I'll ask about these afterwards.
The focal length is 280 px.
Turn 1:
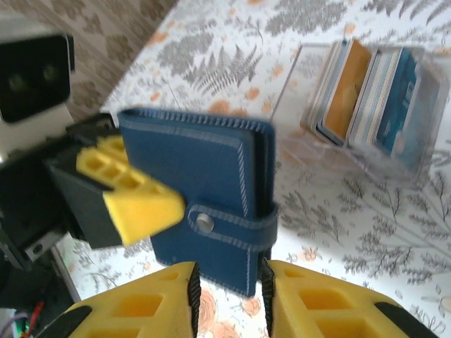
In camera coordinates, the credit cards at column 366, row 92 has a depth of 213 mm.
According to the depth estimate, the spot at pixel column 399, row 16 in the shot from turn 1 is 295 mm from the camera.
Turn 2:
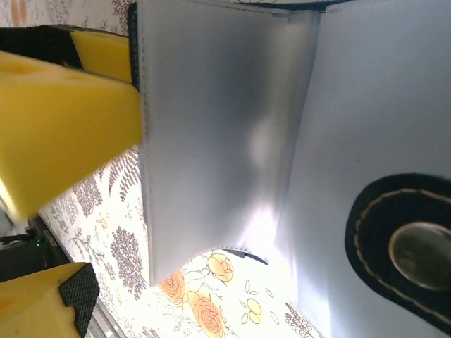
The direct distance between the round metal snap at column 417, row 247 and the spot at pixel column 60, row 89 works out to 103 mm.
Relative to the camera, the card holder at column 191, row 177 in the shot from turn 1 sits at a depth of 132 mm.
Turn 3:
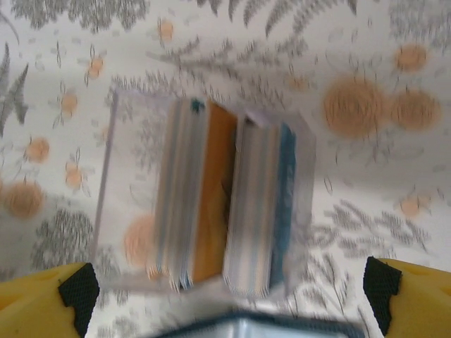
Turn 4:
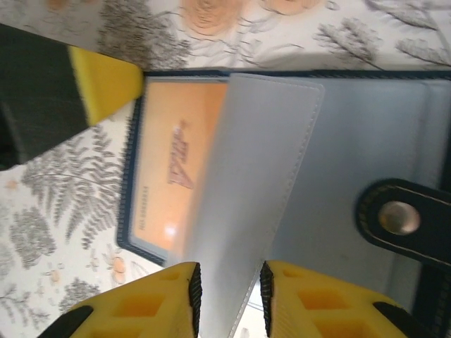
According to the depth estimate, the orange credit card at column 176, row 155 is 149 mm from the camera.
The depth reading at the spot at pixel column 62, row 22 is 202 mm.
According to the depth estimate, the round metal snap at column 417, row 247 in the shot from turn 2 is 80 mm from the camera.
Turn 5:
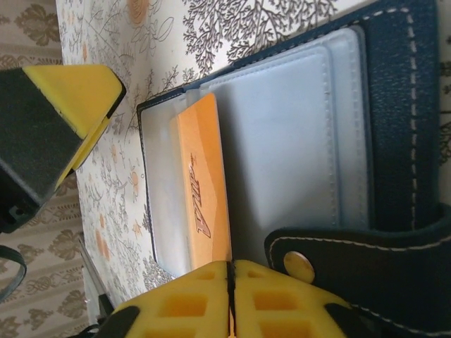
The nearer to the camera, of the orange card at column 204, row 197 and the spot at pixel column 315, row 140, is the spot at pixel column 315, row 140.
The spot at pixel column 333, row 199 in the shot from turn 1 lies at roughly 248 mm from the camera.
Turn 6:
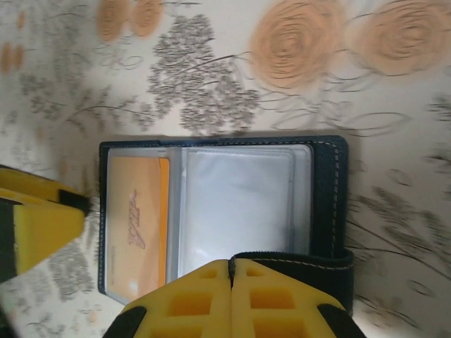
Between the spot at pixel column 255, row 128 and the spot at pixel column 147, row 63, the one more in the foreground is the spot at pixel column 255, row 128.
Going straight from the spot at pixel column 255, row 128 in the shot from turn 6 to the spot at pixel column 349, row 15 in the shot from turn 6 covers 57 mm.
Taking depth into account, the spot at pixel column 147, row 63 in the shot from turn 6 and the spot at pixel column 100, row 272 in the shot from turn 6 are 147 mm apart.
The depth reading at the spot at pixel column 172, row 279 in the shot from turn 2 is 184 mm.
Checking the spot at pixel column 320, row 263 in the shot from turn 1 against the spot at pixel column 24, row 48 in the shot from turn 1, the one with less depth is the spot at pixel column 24, row 48 in the shot from turn 1.
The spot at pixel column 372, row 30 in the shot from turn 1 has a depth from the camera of 306 mm.
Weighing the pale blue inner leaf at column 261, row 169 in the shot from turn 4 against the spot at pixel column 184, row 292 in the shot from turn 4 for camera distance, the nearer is the spot at pixel column 184, row 292 in the shot from turn 4.
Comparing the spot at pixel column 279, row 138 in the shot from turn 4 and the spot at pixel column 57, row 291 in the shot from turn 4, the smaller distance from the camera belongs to the spot at pixel column 279, row 138 in the shot from turn 4.
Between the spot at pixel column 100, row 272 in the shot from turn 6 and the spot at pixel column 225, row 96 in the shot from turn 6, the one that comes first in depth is the spot at pixel column 225, row 96 in the shot from turn 6.
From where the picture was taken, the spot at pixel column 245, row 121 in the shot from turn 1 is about 112 mm away.
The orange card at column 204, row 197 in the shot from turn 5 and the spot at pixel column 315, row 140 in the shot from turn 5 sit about 50 mm from each other.
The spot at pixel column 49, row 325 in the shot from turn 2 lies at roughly 70 mm from the camera.
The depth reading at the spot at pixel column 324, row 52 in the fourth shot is 110 mm.
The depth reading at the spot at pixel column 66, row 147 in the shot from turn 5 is 119 mm.
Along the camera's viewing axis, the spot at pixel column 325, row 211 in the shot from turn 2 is 102 mm out.
